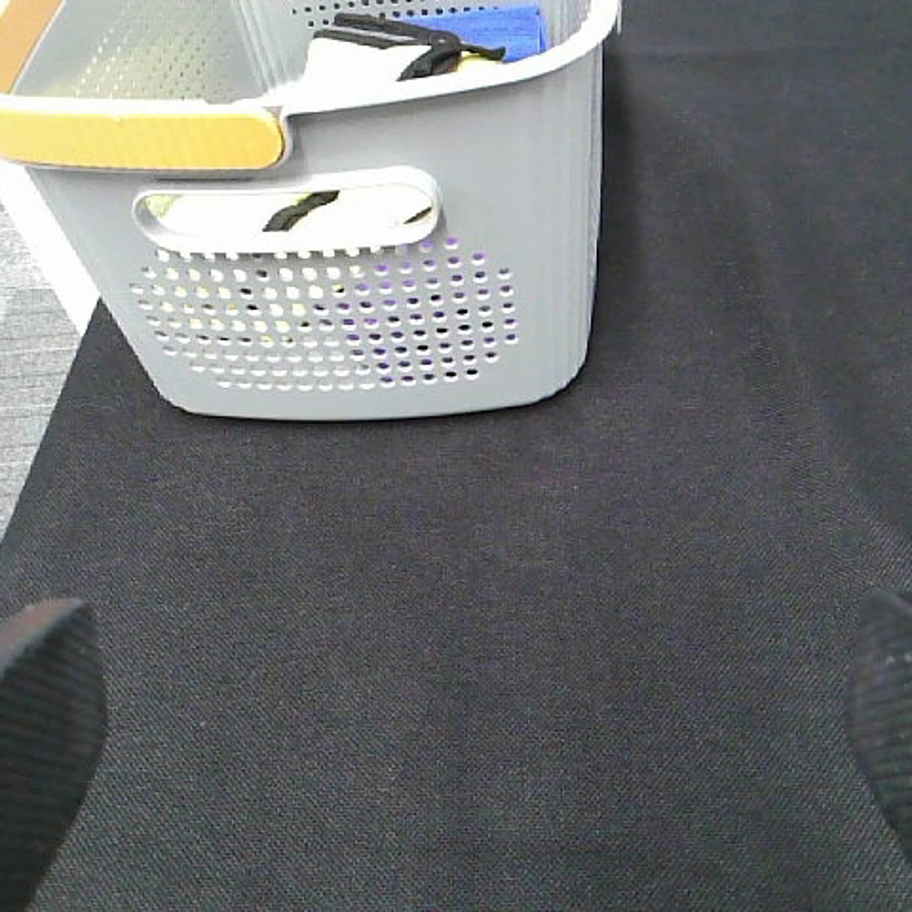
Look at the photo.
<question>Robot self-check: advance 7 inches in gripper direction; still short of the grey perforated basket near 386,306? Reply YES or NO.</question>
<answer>YES</answer>
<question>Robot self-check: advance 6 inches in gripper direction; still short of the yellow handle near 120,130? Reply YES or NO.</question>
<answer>YES</answer>
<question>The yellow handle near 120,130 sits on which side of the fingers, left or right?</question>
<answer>left</answer>
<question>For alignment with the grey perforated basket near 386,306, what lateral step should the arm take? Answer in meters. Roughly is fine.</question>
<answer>Around 0.03 meters left.</answer>
